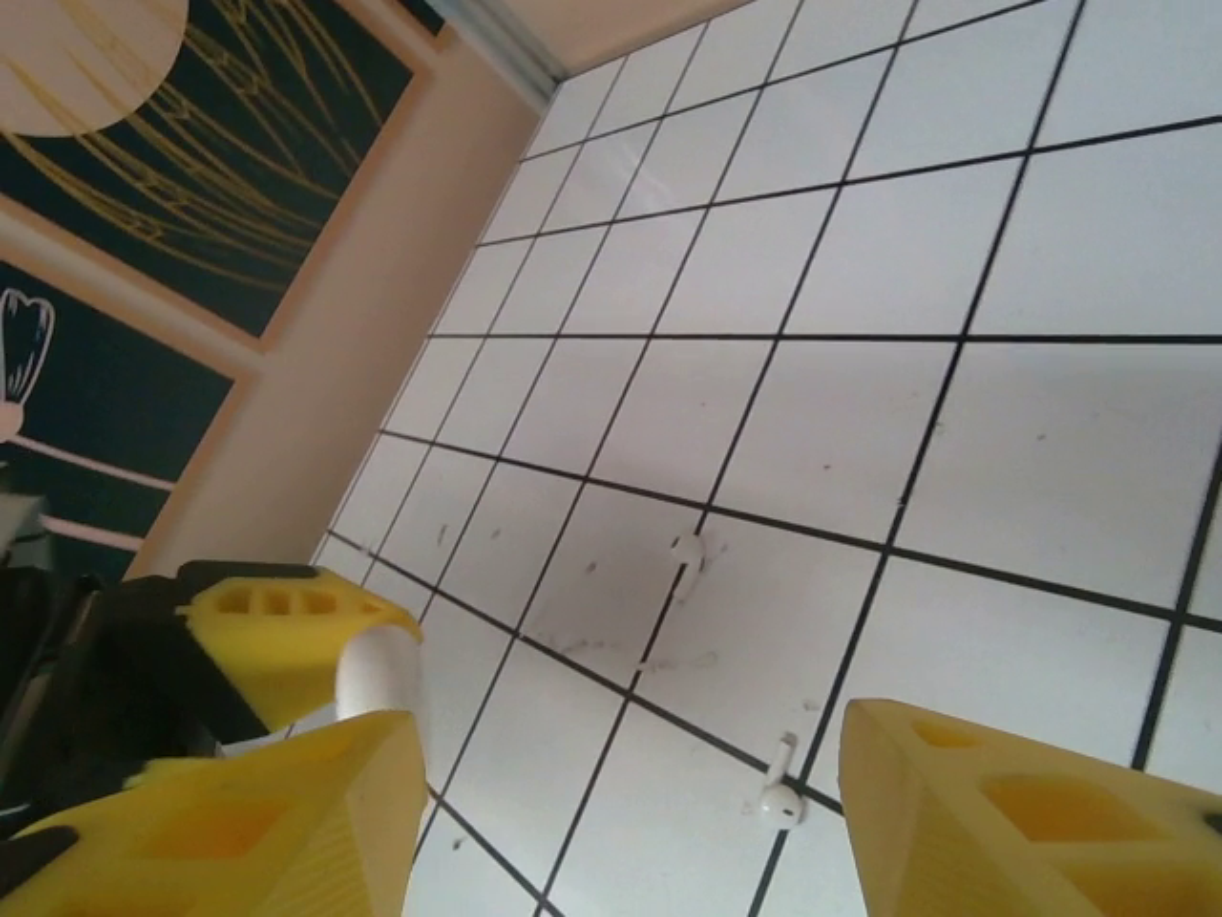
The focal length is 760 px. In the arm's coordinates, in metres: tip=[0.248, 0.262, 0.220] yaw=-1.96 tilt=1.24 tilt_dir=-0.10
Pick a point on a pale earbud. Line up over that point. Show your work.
Pale earbud: pixel (783, 807)
Spot straight below the gripper: below the picture
Error right in the picture ≈ -0.088 m
Error up in the picture ≈ 0.045 m
Picture right, in the arm's axes = (cos(yaw), sin(yaw)) = (cos(-1.96), sin(-1.96)) = (-0.379, -0.925)
Picture up, in the arm's axes = (-sin(yaw), cos(yaw)) = (0.925, -0.379)
Move = error right × picture right + error up × picture up = -0.088 × (-0.379, -0.925) + 0.045 × (0.925, -0.379) = (0.075, 0.064) m
Goal = tip + move = (0.248, 0.262) + (0.075, 0.064) = (0.323, 0.326) m
Length of the move = √(0.075² + 0.064²) = 0.099 m
Lined up before the move (within 0.02 m)? 0.099 ≥ 0.02, so no
